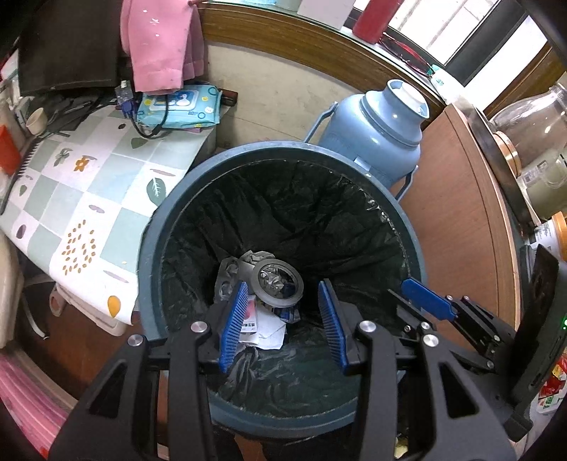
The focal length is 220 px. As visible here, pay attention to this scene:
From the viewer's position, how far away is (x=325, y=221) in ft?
0.93

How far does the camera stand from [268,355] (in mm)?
291

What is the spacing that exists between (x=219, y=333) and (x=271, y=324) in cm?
32.2

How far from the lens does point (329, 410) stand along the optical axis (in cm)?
13.4

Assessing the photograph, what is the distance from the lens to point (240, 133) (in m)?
0.53

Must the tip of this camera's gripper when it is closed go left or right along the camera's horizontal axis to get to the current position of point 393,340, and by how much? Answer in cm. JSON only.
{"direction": "right", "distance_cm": 4.2}

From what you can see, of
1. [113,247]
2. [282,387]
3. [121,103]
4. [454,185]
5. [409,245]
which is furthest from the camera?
[121,103]

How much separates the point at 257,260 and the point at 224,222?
175mm

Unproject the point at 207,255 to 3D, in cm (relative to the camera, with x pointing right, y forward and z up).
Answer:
(-9.6, 27.0, -3.2)

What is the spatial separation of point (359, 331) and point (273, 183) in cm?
18.8

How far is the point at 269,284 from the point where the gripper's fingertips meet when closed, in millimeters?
282

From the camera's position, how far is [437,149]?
280 millimetres

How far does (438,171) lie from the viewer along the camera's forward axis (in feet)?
0.89

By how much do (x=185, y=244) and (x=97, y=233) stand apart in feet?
0.73

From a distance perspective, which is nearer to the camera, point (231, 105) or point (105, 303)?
point (105, 303)

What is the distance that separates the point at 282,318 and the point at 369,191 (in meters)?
0.28

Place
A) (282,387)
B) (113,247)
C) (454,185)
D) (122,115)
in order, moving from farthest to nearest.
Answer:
(122,115) → (113,247) → (454,185) → (282,387)

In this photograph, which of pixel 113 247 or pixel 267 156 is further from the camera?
pixel 113 247

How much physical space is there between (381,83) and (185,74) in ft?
1.20

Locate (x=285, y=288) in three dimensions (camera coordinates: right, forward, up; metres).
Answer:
(0.007, 0.405, -0.111)

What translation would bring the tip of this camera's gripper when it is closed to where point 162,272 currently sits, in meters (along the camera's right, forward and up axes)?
(-0.089, 0.015, 0.003)

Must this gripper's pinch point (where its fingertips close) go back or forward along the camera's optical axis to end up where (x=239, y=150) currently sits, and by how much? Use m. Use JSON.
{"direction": "forward", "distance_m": 0.045}

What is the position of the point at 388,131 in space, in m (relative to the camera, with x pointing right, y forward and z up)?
(0.134, 0.230, 0.124)

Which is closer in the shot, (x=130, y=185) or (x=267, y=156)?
(x=267, y=156)

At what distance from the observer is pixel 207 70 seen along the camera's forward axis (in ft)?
1.18

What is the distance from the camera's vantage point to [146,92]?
0.921ft

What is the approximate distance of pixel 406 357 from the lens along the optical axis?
0.202 ft
